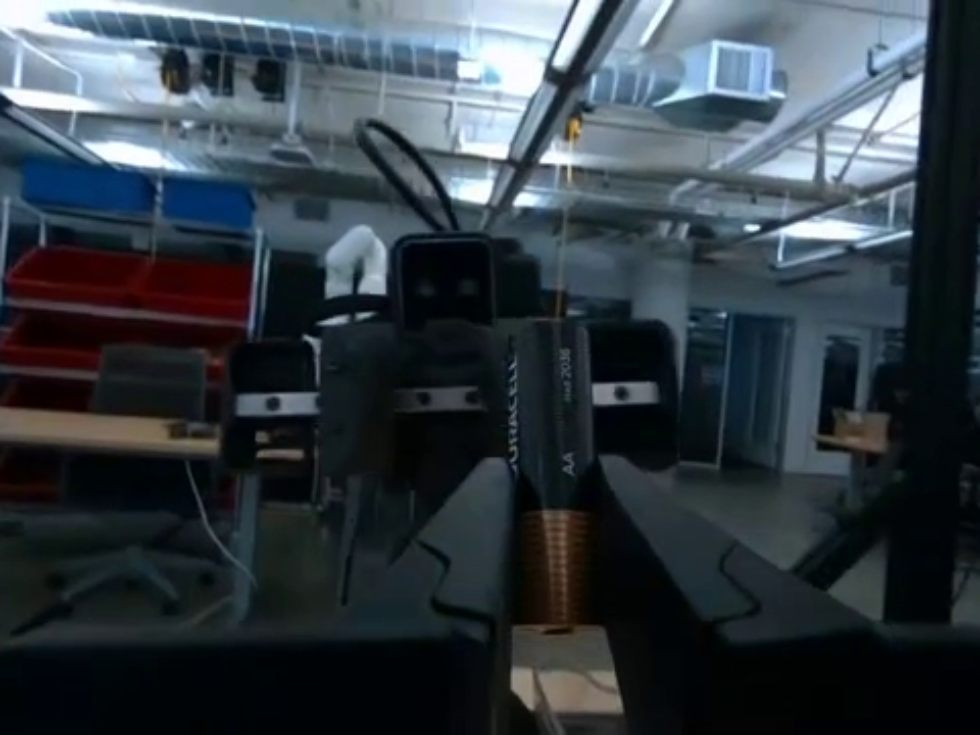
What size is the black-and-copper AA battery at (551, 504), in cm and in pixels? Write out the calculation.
Physical size ≈ 4.6 cm
Edge pixels: (548, 321), (554, 625)
Apparent size = √((554 − 548)² + (625 − 321)²) = 304 px
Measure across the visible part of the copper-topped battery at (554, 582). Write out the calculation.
Physical size ≈ 1.5 cm
Edge pixels: (553, 625), (557, 511)
Apparent size = √((557 − 553)² + (625 − 511)²) = 114 px
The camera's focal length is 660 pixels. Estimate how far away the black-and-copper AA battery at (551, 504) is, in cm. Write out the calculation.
Distance from the camera = focal length × physical size / apparent size = 660 × 4.6 / 304 = 10.0 cm
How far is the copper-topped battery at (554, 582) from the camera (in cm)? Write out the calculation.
Distance from the camera = focal length × physical size / apparent size = 660 × 1.5 / 114 = 8.7 cm
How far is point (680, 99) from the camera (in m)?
3.80
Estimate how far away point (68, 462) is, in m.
2.91
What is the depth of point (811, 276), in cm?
565.1
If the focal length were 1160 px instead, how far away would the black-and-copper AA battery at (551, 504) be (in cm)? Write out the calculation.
Distance from the camera = focal length × physical size / apparent size = 1160 × 4.6 / 304 = 17.6 cm
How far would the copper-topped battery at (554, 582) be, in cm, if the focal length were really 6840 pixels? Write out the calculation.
Distance from the camera = focal length × physical size / apparent size = 6840 × 1.5 / 114 = 90.0 cm
